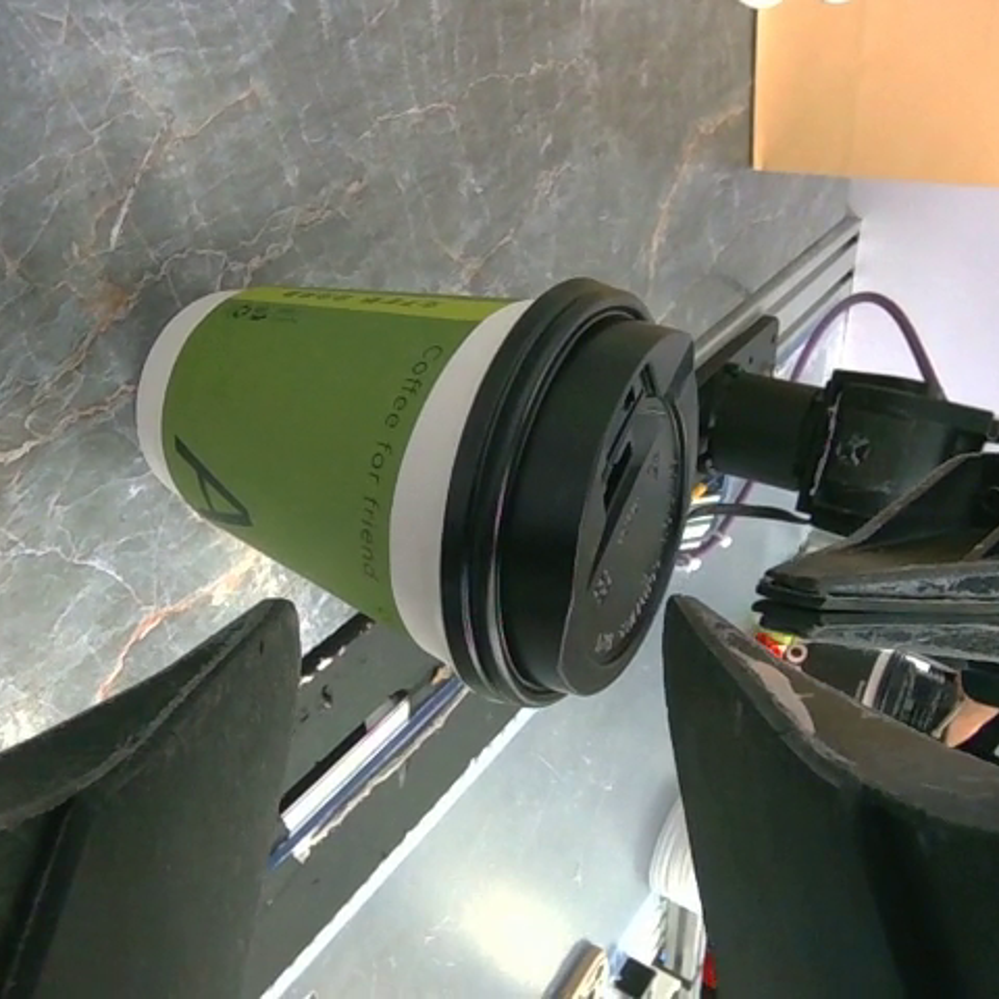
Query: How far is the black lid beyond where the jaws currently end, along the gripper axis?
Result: 0.023 m.
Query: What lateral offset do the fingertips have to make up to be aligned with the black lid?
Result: 0.017 m to the right.
